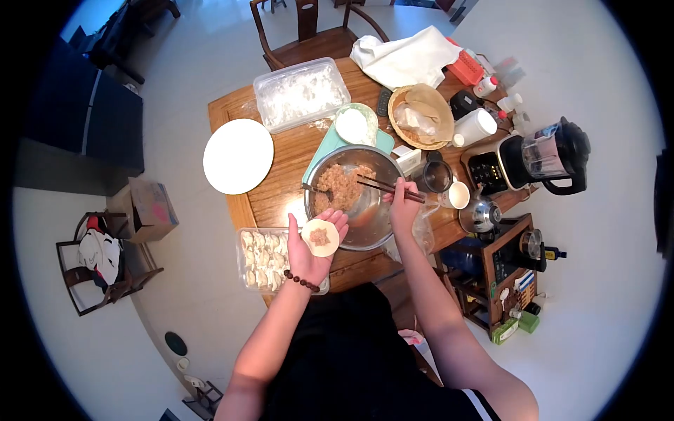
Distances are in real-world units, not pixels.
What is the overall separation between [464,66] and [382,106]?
53.3 centimetres

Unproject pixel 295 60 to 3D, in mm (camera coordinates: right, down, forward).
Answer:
(-271, -834, 1013)

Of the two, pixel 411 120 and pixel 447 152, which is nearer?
pixel 411 120

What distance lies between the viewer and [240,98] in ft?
2.062

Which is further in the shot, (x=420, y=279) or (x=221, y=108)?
(x=221, y=108)

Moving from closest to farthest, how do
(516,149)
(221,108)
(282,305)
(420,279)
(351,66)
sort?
(282,305)
(420,279)
(516,149)
(221,108)
(351,66)

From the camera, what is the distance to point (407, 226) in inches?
18.67

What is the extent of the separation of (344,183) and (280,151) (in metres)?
0.226

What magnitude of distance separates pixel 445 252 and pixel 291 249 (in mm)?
1170

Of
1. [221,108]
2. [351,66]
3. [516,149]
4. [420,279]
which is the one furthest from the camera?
[351,66]

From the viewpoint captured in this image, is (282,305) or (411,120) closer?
(282,305)

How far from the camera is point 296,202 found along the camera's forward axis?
25.21 inches

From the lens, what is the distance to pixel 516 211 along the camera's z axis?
0.985 m

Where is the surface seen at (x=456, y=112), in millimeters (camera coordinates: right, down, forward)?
(404, -329, 633)

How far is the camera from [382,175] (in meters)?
0.619

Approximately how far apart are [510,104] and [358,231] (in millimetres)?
936

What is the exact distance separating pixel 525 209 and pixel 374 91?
1.144 metres

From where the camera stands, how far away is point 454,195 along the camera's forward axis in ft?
2.037

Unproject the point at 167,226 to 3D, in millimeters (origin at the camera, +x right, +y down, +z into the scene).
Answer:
(-1311, 158, 1215)

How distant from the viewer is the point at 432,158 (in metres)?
0.625

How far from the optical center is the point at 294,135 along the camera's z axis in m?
0.647

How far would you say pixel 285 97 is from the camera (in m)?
0.622

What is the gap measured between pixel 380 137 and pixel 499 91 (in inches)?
30.86
